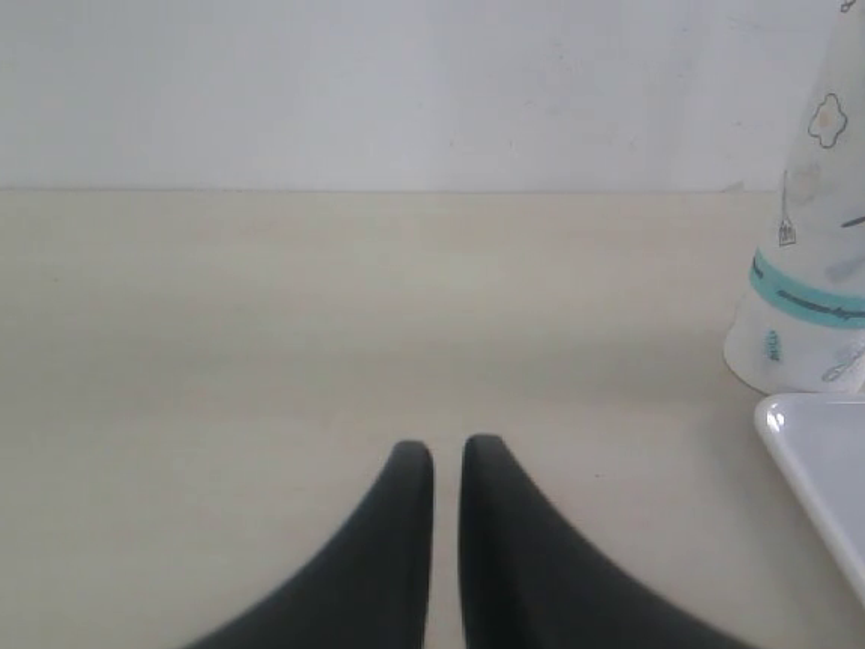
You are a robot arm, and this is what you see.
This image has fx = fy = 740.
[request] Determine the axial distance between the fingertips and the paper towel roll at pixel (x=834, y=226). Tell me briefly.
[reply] Looks like 26.8 cm.
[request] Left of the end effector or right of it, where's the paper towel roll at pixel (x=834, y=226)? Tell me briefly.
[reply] The paper towel roll at pixel (x=834, y=226)? right.
